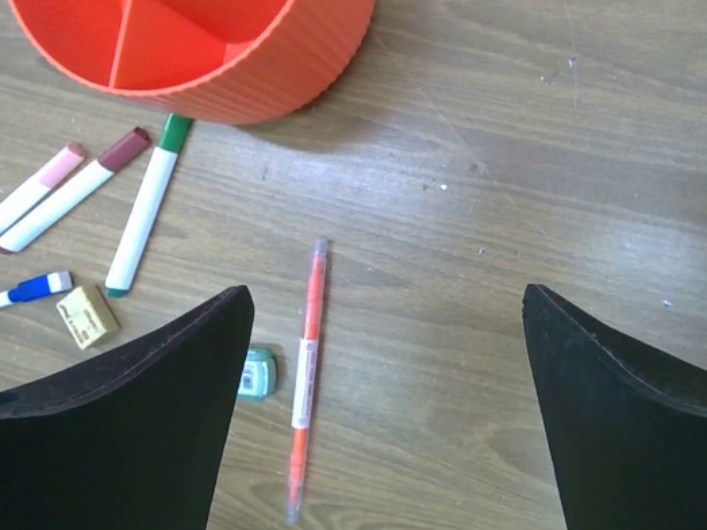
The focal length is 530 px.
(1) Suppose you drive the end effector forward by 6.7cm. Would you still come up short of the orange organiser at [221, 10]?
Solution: yep
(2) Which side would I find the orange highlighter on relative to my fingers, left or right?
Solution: left
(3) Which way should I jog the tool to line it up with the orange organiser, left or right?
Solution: left
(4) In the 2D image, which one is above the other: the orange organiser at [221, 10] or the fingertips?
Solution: the orange organiser at [221, 10]
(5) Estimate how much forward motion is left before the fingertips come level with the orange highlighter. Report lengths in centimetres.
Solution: about 5.0cm
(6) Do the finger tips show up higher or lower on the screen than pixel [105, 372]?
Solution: higher
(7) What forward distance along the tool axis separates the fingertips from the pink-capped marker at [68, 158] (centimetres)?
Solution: about 15.6cm
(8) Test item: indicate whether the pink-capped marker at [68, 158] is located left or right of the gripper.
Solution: left
